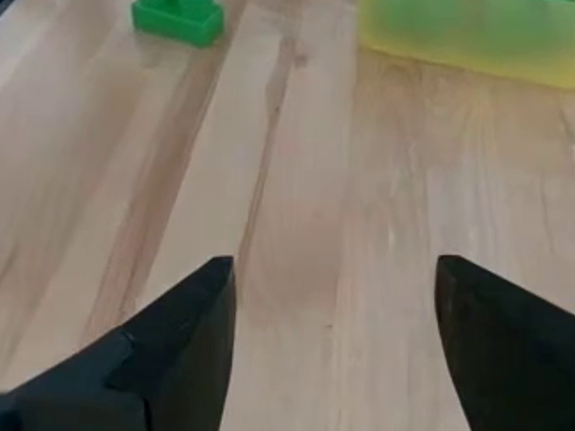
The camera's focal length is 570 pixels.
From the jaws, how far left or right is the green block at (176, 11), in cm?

8.5 to the left

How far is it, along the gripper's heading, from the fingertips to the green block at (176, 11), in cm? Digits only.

33.5

